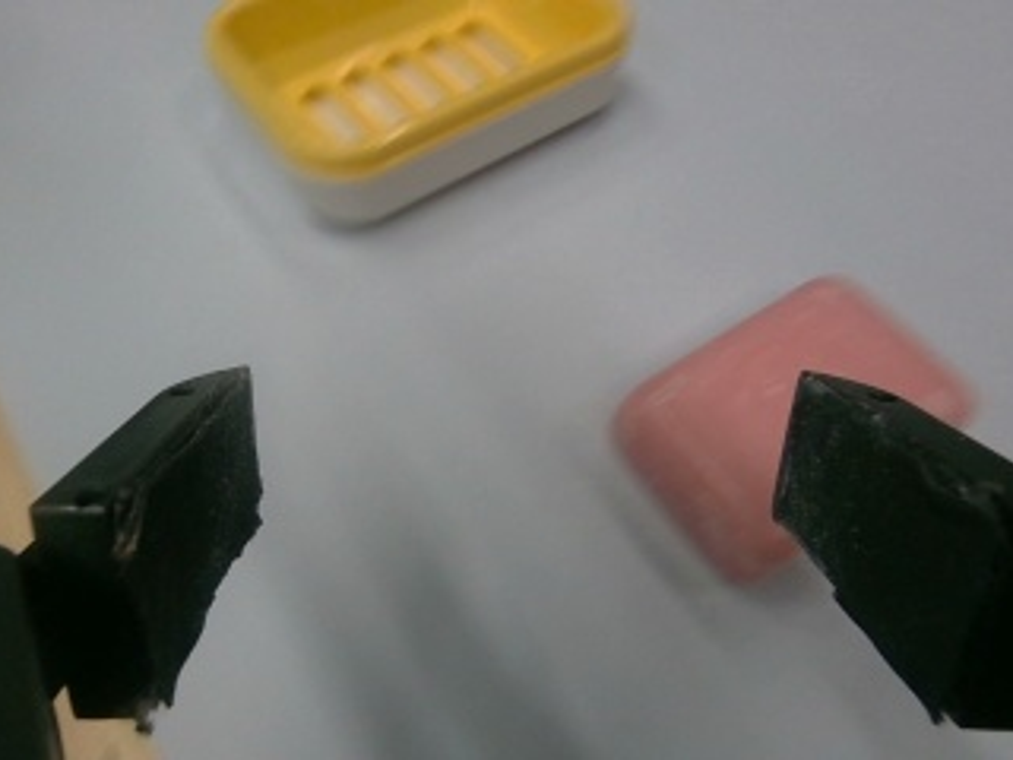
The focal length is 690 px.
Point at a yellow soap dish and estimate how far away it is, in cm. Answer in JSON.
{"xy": [397, 90], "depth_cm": 24.8}
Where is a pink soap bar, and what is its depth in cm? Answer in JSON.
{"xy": [698, 429], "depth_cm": 16.3}
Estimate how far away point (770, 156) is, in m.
0.248
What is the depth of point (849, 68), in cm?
27.3
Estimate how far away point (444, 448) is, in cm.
19.2
